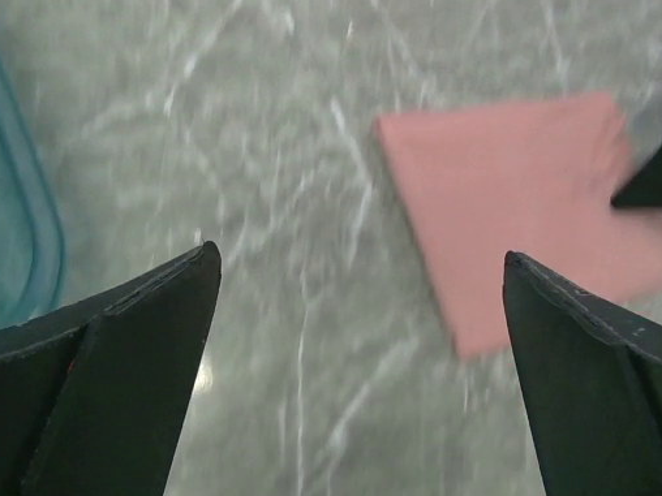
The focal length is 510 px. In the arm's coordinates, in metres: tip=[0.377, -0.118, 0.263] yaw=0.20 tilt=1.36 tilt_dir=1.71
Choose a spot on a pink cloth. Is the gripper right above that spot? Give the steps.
Pink cloth: pixel (514, 176)
Going straight down, the gripper lands at: (277, 374)
Gap right in the picture ≈ 0.198 m
Gap up in the picture ≈ 0.186 m
Picture right, in the arm's axes = (cos(yaw), sin(yaw)) = (cos(0.20), sin(0.20)) = (0.980, 0.199)
Picture up, in the arm's axes = (-sin(yaw), cos(yaw)) = (-0.199, 0.980)
Move = gap right × picture right + gap up × picture up = 0.198 × (0.980, 0.199) + 0.186 × (-0.199, 0.980) = (0.157, 0.222) m
New position = tip + move = (0.377, -0.118) + (0.157, 0.222) = (0.534, 0.104) m
Distance to move = √(0.157² + 0.222²) = 0.272 m
Lined up (within 0.02 m)? 0.272 ≥ 0.02, so no
